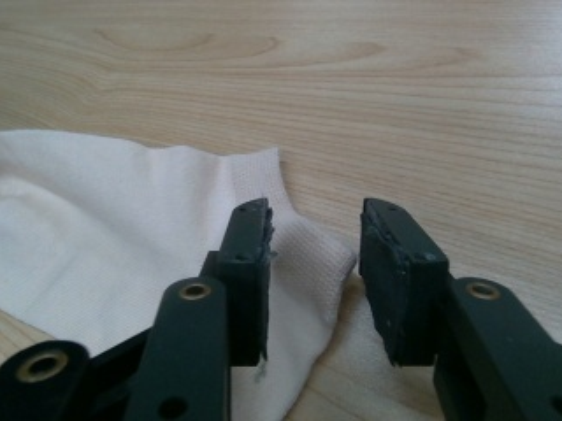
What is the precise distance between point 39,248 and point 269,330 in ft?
0.357

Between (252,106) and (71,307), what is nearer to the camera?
(71,307)

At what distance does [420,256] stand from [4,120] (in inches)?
9.84

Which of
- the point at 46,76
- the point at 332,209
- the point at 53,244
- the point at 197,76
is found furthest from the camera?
the point at 46,76

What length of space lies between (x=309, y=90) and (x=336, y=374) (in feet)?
0.360

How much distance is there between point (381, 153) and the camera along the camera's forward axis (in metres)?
0.132

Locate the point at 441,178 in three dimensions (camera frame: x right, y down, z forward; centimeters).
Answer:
(5.1, -1.0, 12.0)

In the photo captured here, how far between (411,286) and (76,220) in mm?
137

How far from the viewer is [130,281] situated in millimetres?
123

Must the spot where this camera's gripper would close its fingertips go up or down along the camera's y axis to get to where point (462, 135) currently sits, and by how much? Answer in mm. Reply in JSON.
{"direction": "up", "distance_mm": 31}

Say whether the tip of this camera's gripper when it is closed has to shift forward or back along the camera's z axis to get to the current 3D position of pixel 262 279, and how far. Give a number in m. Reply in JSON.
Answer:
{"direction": "back", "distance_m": 0.041}

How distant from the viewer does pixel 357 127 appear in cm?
14.1

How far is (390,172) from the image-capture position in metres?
0.127

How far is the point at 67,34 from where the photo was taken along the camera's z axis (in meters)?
0.256

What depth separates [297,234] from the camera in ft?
0.338

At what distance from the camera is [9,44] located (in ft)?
0.907

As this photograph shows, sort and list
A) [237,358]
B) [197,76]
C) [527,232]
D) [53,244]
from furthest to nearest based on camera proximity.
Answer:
[197,76], [53,244], [527,232], [237,358]

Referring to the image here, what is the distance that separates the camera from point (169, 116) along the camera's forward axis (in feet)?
0.583

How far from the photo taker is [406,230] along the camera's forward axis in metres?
0.078

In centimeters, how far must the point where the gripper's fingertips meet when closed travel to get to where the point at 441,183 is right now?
4.4

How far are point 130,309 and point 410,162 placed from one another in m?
0.100

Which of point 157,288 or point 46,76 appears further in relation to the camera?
point 46,76

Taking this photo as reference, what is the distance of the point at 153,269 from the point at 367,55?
4.70 inches

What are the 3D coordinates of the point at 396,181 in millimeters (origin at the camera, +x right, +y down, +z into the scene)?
(38, -10, 125)

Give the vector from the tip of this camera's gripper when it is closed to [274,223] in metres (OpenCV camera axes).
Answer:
(-0.012, -0.002, 0.002)

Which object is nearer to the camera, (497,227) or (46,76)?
(497,227)

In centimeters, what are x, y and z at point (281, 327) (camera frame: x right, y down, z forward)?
(0.0, 3.2, 10.4)
